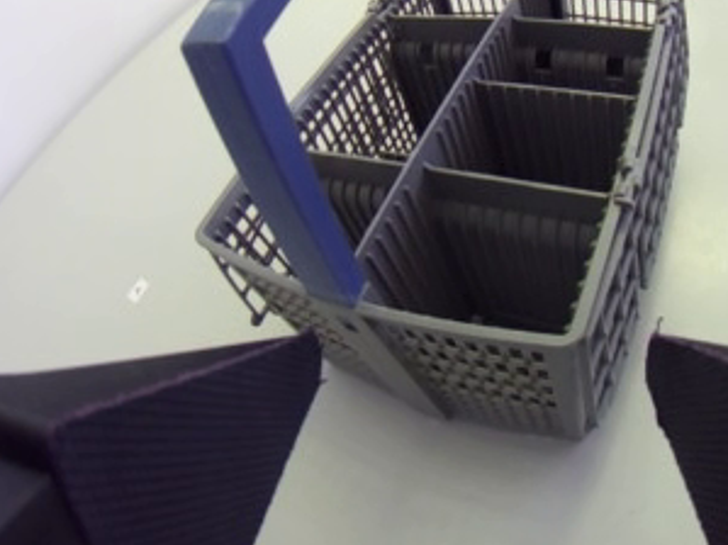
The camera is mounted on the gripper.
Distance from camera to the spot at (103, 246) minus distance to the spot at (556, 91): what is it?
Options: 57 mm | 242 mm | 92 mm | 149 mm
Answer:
242 mm
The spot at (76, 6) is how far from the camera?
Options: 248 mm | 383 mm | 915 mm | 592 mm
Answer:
592 mm
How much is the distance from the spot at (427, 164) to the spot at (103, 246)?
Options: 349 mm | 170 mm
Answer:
349 mm
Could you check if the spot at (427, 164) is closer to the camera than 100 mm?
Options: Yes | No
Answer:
No
